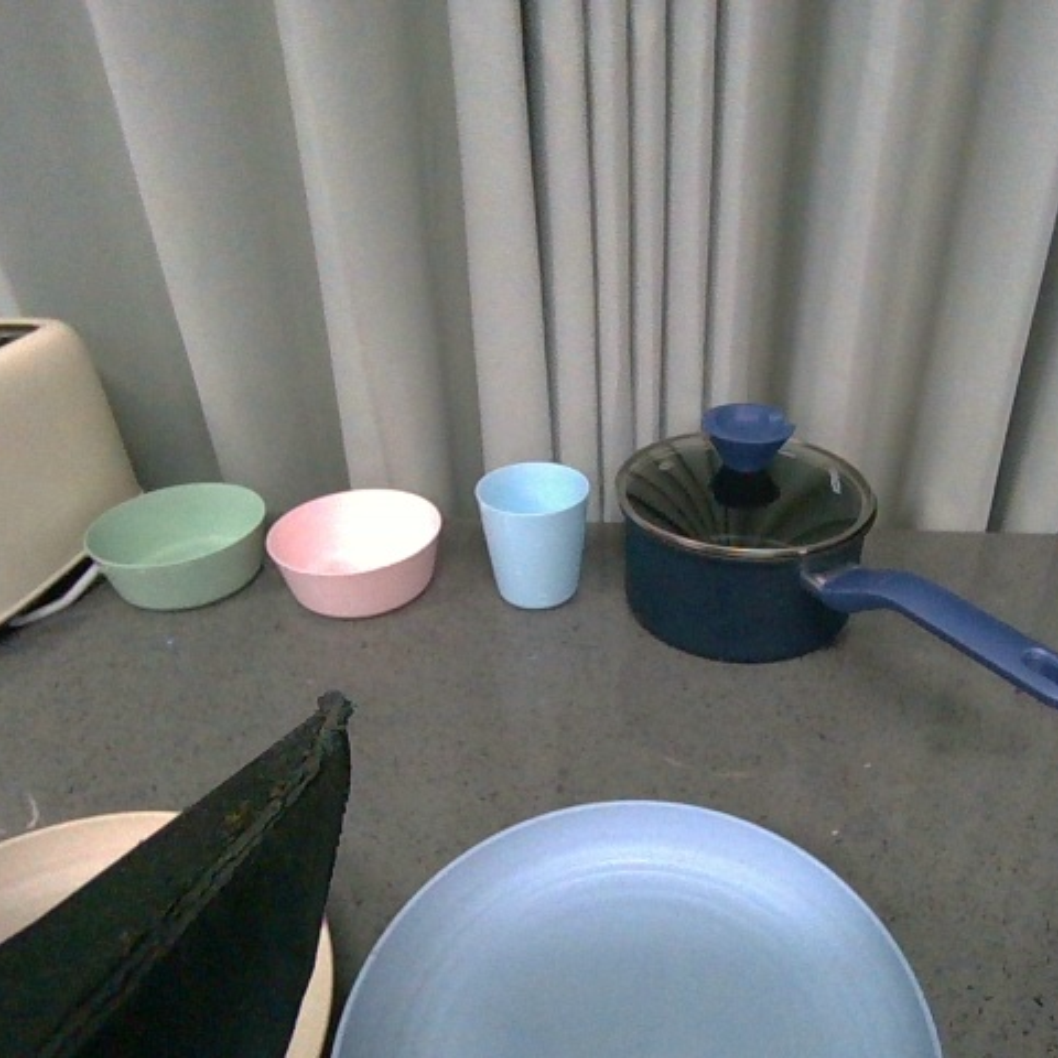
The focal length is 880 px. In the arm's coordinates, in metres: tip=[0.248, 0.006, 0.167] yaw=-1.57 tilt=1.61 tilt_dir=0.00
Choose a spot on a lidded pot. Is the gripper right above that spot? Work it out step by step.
Lidded pot: pixel (746, 554)
Spot straight below the gripper: below the image
Gap right in the image ≈ 0.053 m
Gap up in the image ≈ 0.374 m
Image right, in the arm's axes = (cos(yaw), sin(yaw)) = (cos(-1.57), sin(-1.57)) = (0.001, -1.000)
Image up, in the arm's axes = (-sin(yaw), cos(yaw)) = (1.000, 0.001)
Move = gap right · image right + gap up · image up = 0.053 · (0.001, -1.000) + 0.374 · (1.000, 0.001) = (0.374, -0.053) m
New position = tip + move = (0.248, 0.006) + (0.374, -0.053) = (0.622, -0.047) m
Distance to move = √(0.374² + (-0.053)²) = 0.378 m
Lined up (within 0.02 m)? 0.378 ≥ 0.02, so no
